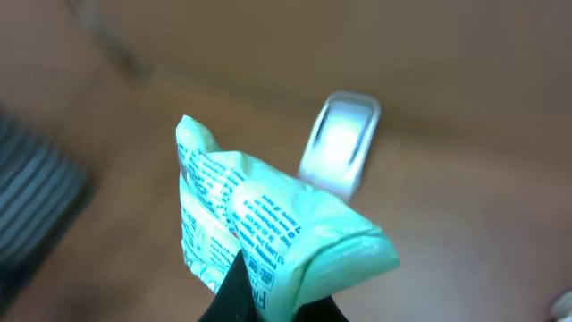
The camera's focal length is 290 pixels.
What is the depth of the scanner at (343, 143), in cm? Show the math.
Physical size: about 9.5 cm
Edge pixels: (310, 132), (368, 152)
Apparent size = sqrt((368 - 310)^2 + (152 - 132)^2) = 61 px
Depth = focal length * physical size / apparent size = 290 * 9.5 / 61 = 45.2 cm
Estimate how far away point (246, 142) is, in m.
0.59
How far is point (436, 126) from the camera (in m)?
0.45
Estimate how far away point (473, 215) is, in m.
0.43
